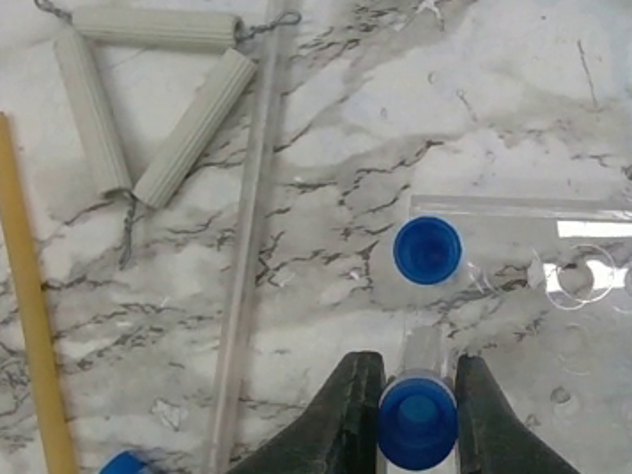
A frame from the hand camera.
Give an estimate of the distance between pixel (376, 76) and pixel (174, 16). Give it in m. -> 0.07 metres
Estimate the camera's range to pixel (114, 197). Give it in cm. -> 26 centimetres
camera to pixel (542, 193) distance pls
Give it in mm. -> 229 millimetres
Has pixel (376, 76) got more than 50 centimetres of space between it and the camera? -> No
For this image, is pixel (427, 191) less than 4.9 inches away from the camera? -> No
